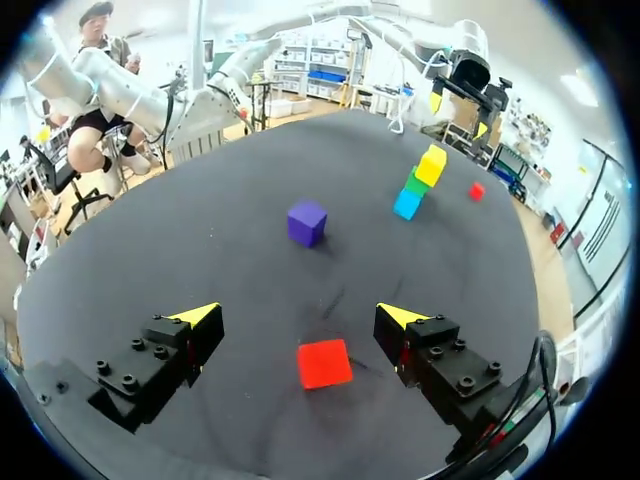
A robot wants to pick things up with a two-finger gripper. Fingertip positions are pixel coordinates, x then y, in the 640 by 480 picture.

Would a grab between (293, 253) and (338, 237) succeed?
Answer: No

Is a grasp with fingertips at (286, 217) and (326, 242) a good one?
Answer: Yes

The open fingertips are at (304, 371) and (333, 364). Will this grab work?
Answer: No

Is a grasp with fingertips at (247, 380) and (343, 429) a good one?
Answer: No

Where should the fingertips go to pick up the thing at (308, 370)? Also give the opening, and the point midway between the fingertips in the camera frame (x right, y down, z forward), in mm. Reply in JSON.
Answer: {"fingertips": [[282, 373], [353, 360]], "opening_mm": 53, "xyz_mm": [9, 97, 129]}

